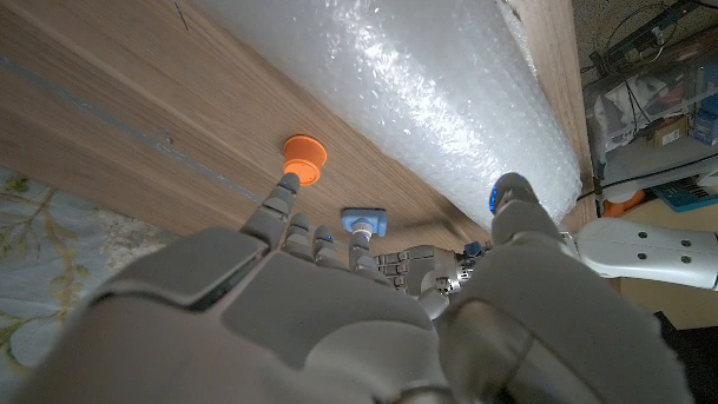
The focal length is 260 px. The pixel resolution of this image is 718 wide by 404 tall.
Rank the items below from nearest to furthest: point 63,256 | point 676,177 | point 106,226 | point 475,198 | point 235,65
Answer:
point 475,198 → point 235,65 → point 63,256 → point 106,226 → point 676,177

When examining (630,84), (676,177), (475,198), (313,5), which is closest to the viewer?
(313,5)

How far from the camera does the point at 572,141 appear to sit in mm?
340

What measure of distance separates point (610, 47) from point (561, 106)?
1346 mm

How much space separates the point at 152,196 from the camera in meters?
0.477

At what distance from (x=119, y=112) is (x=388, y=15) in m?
0.374

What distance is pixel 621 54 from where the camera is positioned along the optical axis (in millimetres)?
1170

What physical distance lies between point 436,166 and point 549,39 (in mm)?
171

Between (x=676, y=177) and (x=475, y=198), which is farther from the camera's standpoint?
(x=676, y=177)

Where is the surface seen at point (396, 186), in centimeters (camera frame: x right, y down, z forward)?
(6.2, -2.3, 42.8)

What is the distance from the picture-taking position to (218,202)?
0.484 meters

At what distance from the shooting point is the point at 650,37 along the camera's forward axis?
3.625ft

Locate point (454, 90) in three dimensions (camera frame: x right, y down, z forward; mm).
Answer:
(59, -64, 163)

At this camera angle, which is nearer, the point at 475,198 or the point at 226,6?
the point at 226,6

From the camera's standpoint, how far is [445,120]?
0.175 meters

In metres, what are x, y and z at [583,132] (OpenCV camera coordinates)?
(0.283, -0.081, 0.327)

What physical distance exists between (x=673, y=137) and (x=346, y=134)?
1.932 m

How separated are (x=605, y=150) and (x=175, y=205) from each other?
1.744m

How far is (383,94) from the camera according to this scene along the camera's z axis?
0.162m

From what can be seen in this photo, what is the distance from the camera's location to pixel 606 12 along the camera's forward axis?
1.072 metres

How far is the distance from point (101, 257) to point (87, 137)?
22.6cm

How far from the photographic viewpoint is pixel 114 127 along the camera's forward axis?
14.00 inches

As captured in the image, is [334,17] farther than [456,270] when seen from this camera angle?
No
